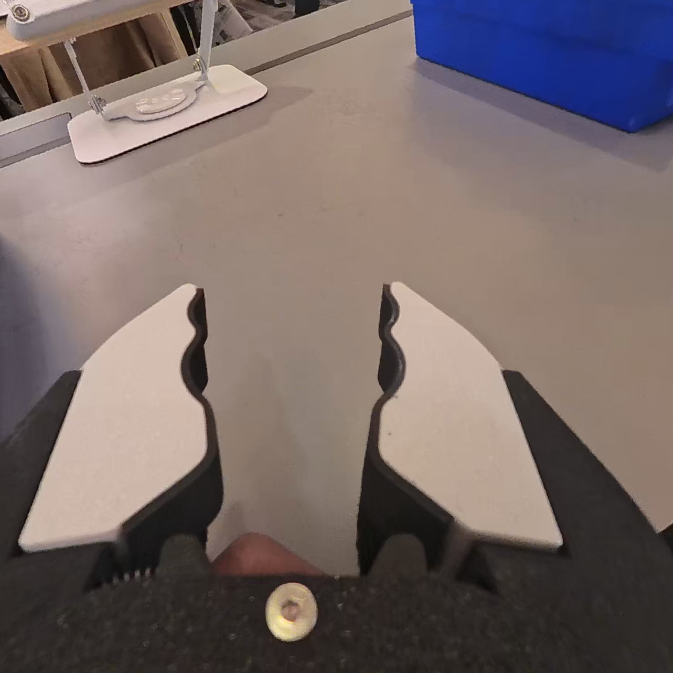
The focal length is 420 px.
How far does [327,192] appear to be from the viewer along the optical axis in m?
0.32

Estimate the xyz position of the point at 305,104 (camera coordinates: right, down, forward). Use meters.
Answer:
(-0.036, -0.245, 0.434)

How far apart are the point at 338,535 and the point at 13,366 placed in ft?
0.72

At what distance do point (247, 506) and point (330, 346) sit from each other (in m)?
0.09

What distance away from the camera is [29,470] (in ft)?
0.22

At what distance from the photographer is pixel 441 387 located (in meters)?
0.09

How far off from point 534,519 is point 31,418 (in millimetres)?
88

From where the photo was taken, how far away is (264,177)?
0.35 m

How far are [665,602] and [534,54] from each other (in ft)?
1.32

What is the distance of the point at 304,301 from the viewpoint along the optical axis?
0.818 feet

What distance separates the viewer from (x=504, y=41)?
0.36m

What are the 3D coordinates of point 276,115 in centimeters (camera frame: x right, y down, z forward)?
(-6.5, -23.1, 42.7)

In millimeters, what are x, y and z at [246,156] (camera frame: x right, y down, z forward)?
(-85, -167, 376)

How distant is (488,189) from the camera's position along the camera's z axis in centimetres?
29.7

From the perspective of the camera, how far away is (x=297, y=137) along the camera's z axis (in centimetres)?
38.8

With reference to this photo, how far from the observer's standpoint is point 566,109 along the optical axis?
351 mm
